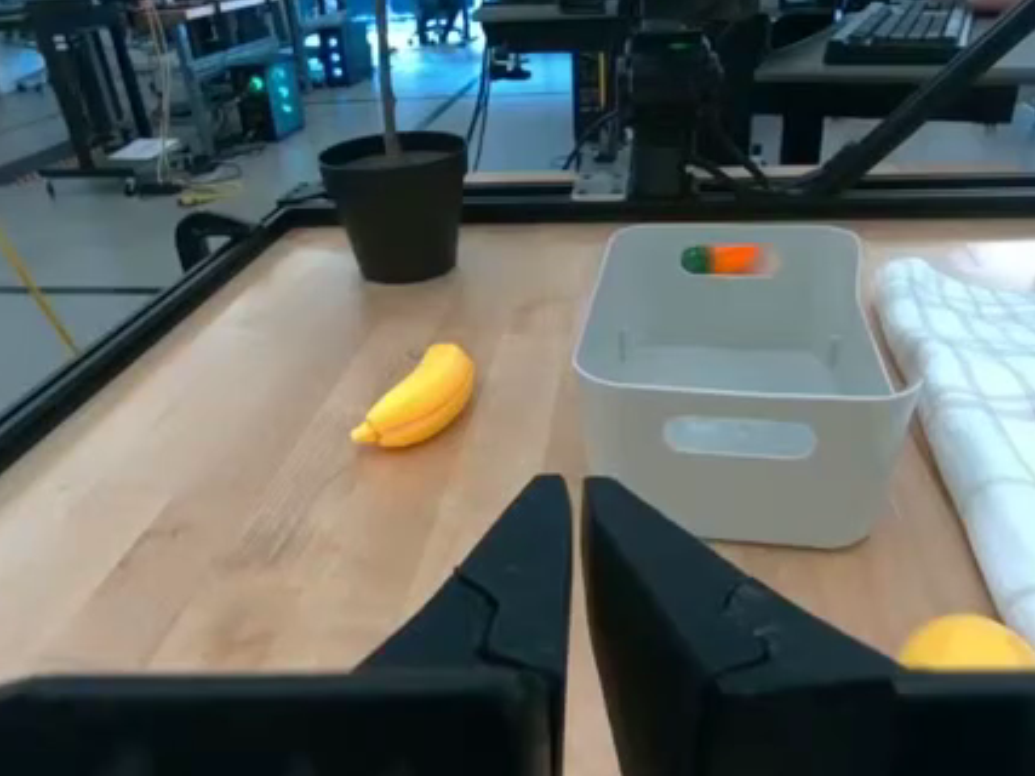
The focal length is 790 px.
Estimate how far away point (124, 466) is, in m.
0.433
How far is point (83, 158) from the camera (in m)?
3.901
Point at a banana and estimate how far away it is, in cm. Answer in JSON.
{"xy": [422, 401], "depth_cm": 42.6}
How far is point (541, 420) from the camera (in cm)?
44.3
